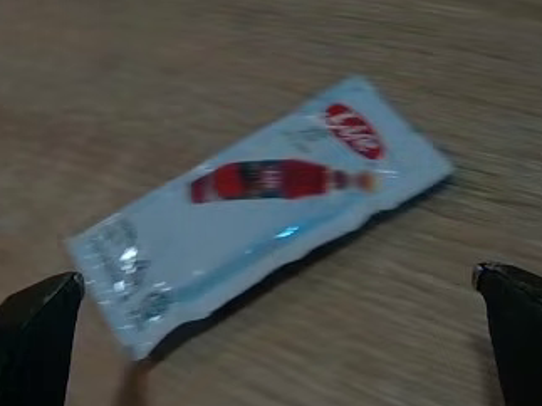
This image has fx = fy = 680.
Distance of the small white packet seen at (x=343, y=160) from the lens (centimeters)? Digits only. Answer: 15.2
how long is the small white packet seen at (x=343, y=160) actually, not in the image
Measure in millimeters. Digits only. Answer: 79
